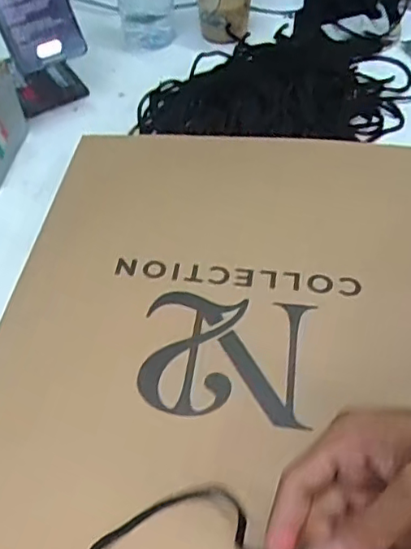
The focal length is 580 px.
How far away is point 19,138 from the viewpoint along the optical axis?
0.616 meters

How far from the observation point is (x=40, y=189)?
22.79 inches

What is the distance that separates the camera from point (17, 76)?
60.5 cm

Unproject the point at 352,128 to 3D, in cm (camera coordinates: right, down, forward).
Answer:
(15.1, -14.9, 60.9)

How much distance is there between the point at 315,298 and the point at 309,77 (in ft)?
0.931

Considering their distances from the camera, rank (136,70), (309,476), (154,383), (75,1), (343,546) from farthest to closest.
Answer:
(75,1) → (136,70) → (154,383) → (309,476) → (343,546)

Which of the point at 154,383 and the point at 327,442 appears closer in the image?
the point at 327,442

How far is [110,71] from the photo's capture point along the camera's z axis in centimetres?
69.8

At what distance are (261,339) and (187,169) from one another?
0.237 meters

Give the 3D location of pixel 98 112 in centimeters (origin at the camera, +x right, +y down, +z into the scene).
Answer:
(-12.0, -18.1, 65.9)

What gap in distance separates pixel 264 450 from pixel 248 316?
0.099 m

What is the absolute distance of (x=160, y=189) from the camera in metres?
0.599

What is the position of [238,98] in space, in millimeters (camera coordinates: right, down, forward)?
(33, -177, 602)

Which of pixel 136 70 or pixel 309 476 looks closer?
pixel 309 476

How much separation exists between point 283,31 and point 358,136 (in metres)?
0.215

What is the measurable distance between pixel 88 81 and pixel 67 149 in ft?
0.368

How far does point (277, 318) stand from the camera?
1.347ft

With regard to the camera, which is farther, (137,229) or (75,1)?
(75,1)

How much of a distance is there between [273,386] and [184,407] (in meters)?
0.060

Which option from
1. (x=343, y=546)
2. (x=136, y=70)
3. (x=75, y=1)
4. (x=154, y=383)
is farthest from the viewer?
(x=75, y=1)

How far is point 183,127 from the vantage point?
612mm

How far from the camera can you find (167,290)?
433mm

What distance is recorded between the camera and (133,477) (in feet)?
1.139
